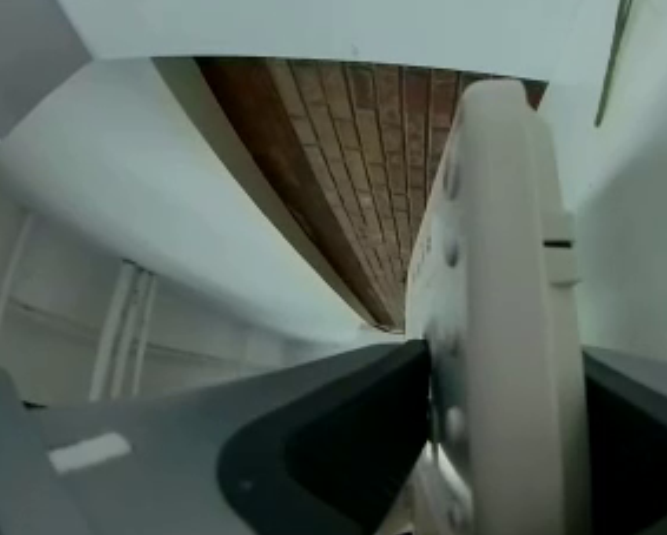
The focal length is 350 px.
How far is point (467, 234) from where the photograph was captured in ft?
0.264

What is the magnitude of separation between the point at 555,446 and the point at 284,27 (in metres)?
0.475

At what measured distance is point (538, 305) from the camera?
72mm

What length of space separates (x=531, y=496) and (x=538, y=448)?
1.1 centimetres

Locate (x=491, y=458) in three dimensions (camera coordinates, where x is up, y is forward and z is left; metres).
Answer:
(-0.043, 0.071, -0.030)

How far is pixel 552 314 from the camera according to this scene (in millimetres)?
72

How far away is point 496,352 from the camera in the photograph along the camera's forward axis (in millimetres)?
74

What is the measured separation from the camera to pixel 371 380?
92 mm

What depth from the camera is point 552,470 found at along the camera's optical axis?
6.6 centimetres

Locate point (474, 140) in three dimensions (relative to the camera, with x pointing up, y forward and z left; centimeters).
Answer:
(3.2, 8.2, -3.4)

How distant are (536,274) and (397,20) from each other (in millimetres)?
379

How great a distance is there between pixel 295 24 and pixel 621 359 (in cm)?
45.9

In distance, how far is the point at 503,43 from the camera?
0.315m

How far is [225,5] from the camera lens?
38.8 cm

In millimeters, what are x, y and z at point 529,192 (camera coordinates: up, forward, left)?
(17, 75, -46)

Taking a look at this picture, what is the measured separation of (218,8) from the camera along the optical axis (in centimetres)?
39.5
